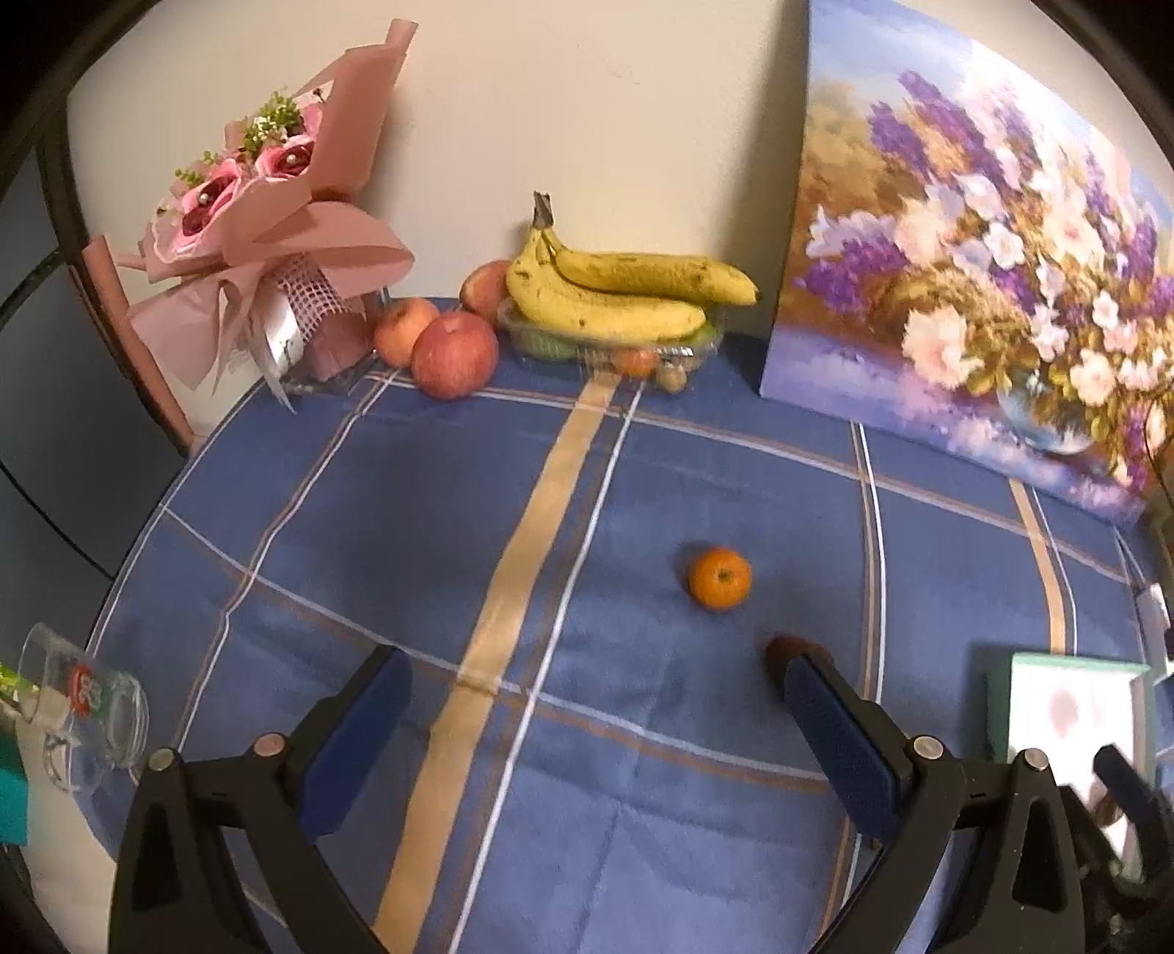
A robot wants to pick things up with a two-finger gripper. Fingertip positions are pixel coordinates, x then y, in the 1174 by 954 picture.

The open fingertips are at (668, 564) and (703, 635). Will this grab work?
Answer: No

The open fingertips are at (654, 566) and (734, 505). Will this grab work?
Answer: No

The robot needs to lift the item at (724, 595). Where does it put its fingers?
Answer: [[674, 564], [759, 607]]

